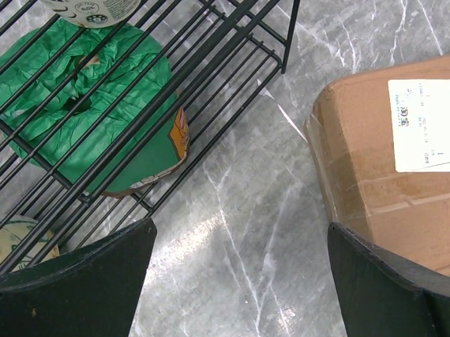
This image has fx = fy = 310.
In a coordinate system for this image where y increases upward, would the green packet at column 166, row 151 get a higher y value than the Chobani cup at column 97, row 13?
no
If this image were split down the middle into two tiles, which tile would hold the Chobani cup at column 97, row 13, right or left?
left
Reading this photo left to right like a line of text, which comes first, the Chobani cup at column 97, row 13 or the white printed label at column 448, row 121?
the Chobani cup
To correct an aim that landed on the white printed label at column 448, row 121 when the green packet at column 166, row 151 was the target, which way in the image should it move, right or left?
left
